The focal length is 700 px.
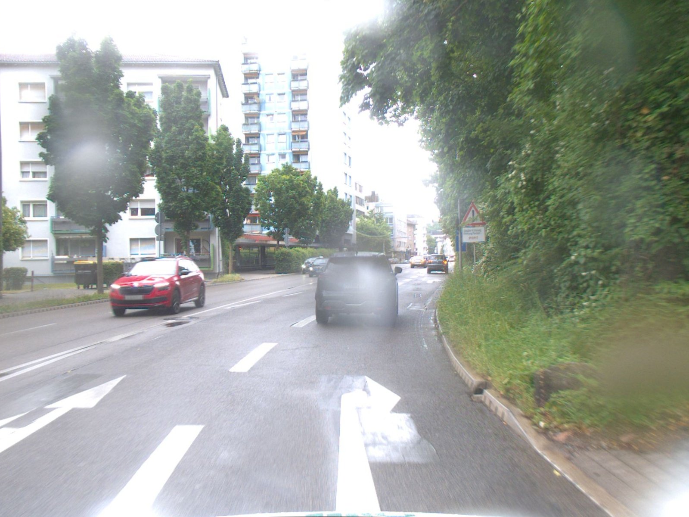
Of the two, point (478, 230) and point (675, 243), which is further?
point (478, 230)

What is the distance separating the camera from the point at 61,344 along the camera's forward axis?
12.2 m

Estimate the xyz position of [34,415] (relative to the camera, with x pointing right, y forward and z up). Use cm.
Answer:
(-300, 666, -145)

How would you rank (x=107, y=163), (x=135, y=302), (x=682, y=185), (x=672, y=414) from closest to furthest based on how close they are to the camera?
(x=672, y=414)
(x=682, y=185)
(x=135, y=302)
(x=107, y=163)

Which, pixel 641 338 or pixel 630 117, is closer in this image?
pixel 641 338

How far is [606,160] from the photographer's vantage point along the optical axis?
751 cm

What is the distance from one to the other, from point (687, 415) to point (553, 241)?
4754mm

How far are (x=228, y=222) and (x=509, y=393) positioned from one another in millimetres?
42348

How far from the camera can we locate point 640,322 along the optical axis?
23.2ft

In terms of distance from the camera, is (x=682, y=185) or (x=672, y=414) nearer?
(x=672, y=414)

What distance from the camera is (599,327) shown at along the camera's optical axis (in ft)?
25.0

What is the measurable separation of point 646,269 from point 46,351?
9.07 m

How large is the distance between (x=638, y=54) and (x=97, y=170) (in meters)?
23.3

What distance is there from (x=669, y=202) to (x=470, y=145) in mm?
9865

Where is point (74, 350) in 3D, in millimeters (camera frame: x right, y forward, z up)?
(-4431, 11279, -1428)

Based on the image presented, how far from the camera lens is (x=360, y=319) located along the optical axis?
14.7 meters

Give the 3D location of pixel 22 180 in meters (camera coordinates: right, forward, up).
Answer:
(-23.64, 50.40, 5.48)

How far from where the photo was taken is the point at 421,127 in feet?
141

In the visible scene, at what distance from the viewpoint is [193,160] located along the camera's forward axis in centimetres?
3965

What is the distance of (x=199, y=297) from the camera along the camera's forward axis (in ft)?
68.4

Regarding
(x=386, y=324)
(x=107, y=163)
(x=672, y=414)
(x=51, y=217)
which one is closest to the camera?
(x=672, y=414)

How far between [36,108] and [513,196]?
48.5m

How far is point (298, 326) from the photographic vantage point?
48.4 ft
